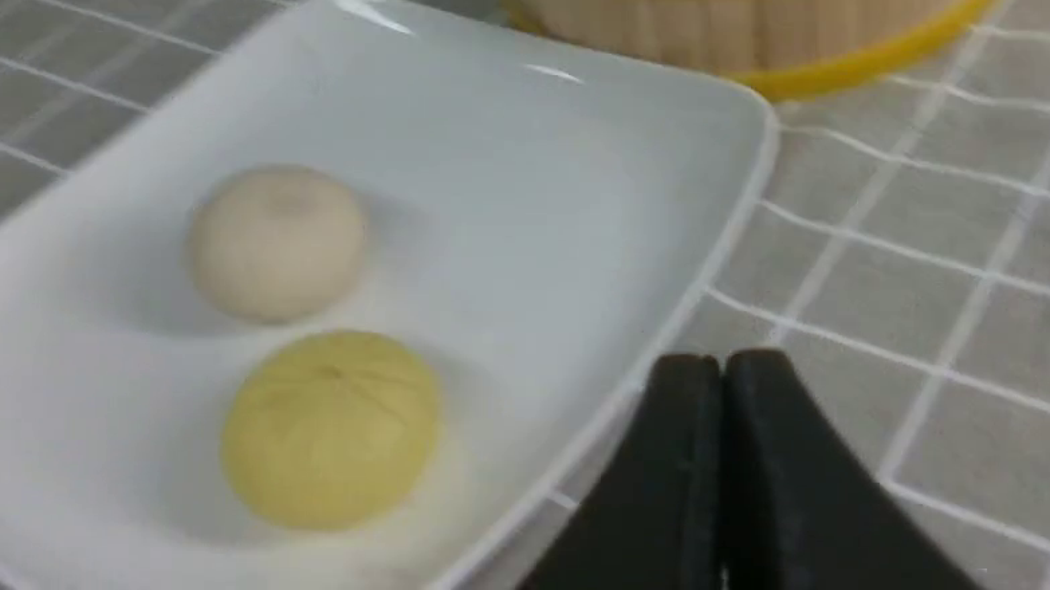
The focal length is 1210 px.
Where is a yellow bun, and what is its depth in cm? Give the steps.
Position in the image: (330, 433)
Edge pixels: (224, 431), (439, 431)
Span in pixels = 439 - 224 = 215 px
Physical span: about 5.4 cm
Depth = focal length * physical span / span in pixels = 1210 * 5.4 / 215 = 30.4 cm
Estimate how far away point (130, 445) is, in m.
0.364
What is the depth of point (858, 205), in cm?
40.2
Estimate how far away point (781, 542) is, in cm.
8.2
